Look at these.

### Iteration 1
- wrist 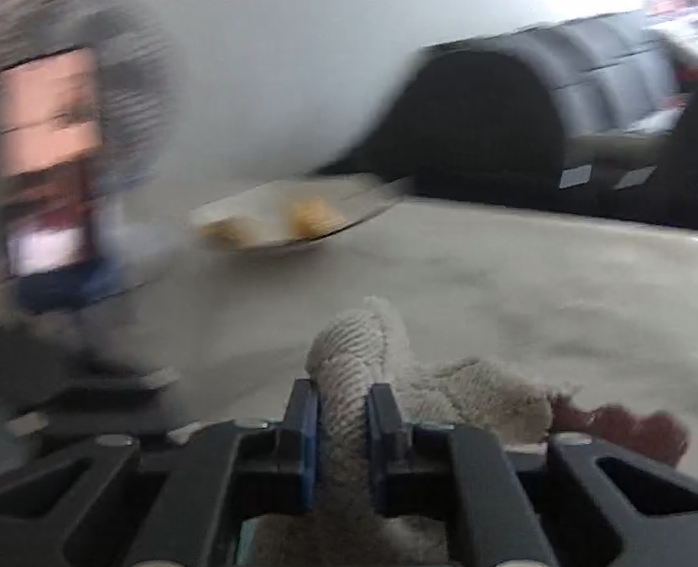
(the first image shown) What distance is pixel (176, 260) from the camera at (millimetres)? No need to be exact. 539

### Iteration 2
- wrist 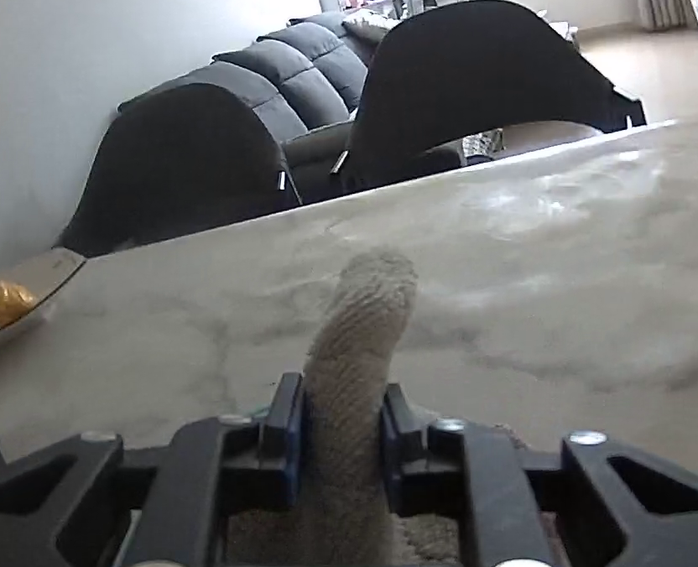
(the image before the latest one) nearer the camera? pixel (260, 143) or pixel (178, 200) pixel (178, 200)
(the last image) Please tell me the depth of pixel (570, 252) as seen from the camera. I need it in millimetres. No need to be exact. 322
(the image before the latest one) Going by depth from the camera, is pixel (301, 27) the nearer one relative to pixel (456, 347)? no
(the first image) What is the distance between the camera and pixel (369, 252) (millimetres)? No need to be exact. 503
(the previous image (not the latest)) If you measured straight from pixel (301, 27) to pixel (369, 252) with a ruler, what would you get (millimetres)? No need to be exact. 731
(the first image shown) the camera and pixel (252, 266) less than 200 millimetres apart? no
